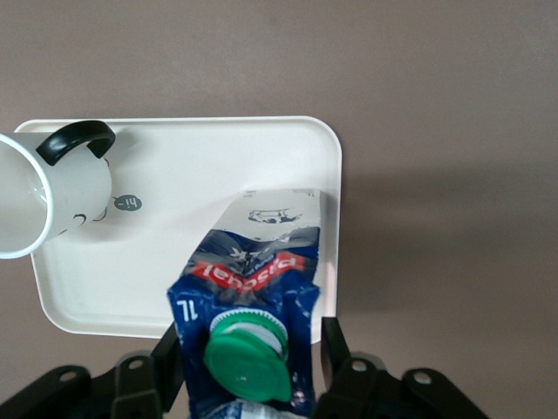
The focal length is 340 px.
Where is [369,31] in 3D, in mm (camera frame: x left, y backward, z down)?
(-71, -271, -145)

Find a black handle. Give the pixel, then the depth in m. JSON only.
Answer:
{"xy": [79, 140], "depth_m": 0.251}

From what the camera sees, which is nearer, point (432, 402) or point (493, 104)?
point (432, 402)

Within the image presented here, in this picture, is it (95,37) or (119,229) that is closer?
(95,37)

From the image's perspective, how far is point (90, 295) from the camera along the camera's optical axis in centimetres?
35.8

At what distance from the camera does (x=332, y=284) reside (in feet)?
1.057

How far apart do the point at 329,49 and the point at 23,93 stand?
0.283 meters

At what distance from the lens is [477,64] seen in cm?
26.9

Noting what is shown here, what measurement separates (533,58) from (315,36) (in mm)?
173

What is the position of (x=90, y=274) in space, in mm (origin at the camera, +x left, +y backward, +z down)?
(201, -352, 67)

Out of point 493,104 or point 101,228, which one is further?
point 101,228

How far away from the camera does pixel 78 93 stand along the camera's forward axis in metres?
0.306

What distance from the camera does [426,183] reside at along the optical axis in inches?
11.65

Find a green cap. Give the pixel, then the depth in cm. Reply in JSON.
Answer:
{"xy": [246, 360], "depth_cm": 11.9}

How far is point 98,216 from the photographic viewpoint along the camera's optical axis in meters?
0.333

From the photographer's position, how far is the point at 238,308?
12.2 centimetres

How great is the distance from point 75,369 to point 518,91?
340 millimetres

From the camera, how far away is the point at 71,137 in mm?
247

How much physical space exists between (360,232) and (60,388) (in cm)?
25.6
